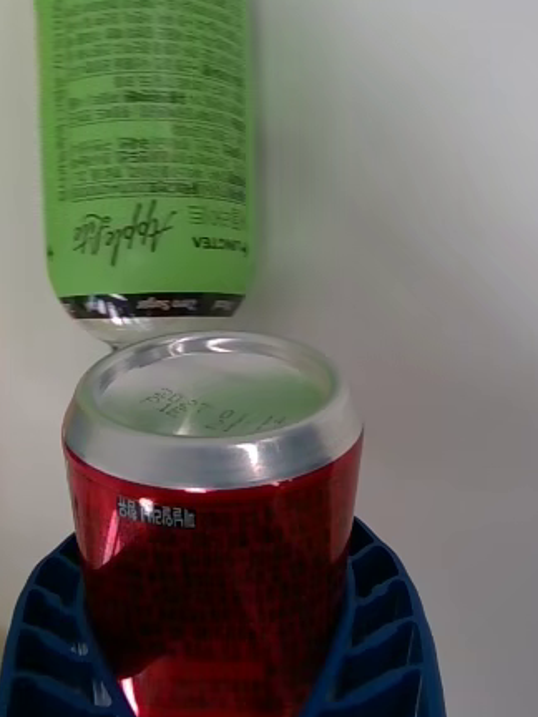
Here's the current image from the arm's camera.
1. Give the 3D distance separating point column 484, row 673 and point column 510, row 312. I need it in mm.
My estimate is 108 millimetres.
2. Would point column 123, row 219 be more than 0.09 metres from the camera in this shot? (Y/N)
Y.
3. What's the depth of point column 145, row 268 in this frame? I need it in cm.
The camera is 16.5 centimetres from point column 145, row 268.
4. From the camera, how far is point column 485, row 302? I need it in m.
Its depth is about 0.193 metres.
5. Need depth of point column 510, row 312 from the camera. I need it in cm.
Close to 19.1 centimetres.
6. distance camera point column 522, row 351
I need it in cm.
19.1 centimetres from the camera.
